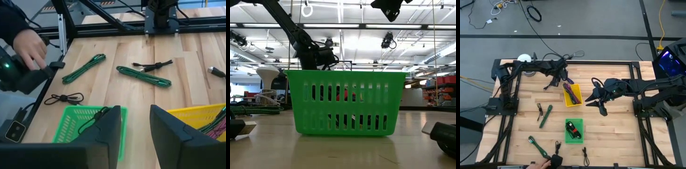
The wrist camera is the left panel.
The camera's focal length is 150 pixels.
Looking at this photo, what's the depth of the green basket located at (73, 124) (centimetres)? Number only.
Answer: 37.9
Relative to the hand, does the green basket located at (73, 124) fall on the left or right?
Answer: left
For alignment with the green basket located at (73, 124), how much vertical motion in the tool frame does the gripper need (centimetres)? Number only. Positive means down.
Answer: 16.9
